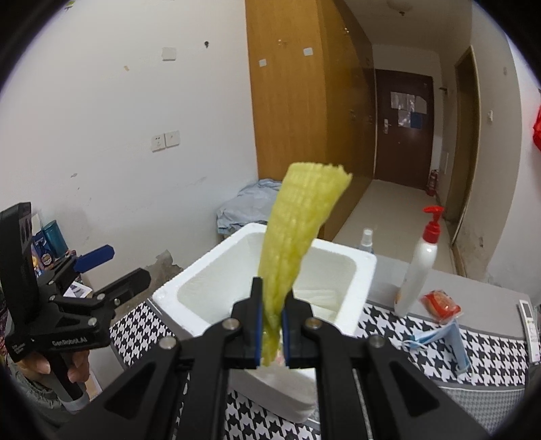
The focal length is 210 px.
Given point (168, 200) and point (356, 209), return the one farther from the camera.
Options: point (356, 209) | point (168, 200)

point (356, 209)

Between point (166, 235) and point (389, 80), which is nearer the lens?
Options: point (166, 235) | point (389, 80)

point (166, 235)

From the camera, how far is point (242, 236)?
Options: 47.4 cm | 26.6 cm

26.6 cm

Depth estimate for point (307, 126), please.
Options: 199.9 cm | 322.5 cm | 76.8 cm | 123.9 cm

123.9 cm

distance camera point (277, 86)
Options: 534.9 cm | 324.7 cm | 119.7 cm | 197.1 cm

119.7 cm

How far would I have to move to get from point (168, 200) to point (356, 209) in a straight line?
Options: 906.6 cm | 210.3 cm | 436.6 cm

210.3 cm

Find the real distance, not the image one, between point (166, 235) and point (307, 126).
Options: 25.1 cm | 112.4 cm | 11.9 cm | 53.1 cm

112.4 cm

